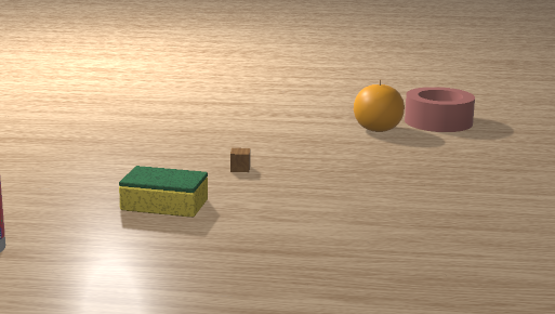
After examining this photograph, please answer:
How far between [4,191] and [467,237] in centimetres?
61.9

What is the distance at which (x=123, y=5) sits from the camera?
2671 mm

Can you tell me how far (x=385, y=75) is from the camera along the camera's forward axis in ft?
6.231

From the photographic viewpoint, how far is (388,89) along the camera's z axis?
4.907 ft

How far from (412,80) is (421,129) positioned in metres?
0.339

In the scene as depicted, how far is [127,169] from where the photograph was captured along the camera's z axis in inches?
52.36

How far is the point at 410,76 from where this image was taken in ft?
6.211

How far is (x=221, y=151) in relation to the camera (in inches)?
55.76

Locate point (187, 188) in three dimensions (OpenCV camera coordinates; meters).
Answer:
(-0.114, 0.040, 1.151)

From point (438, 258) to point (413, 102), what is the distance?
20.54 inches

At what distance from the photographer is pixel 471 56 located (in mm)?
2076

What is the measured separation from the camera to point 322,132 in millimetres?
1515

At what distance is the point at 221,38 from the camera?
223.8 centimetres

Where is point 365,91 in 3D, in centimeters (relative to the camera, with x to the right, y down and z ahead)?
(14.4, -10.8, 149.9)

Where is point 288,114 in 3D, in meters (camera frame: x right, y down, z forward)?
(0.019, -0.076, 1.615)

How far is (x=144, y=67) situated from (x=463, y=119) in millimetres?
731
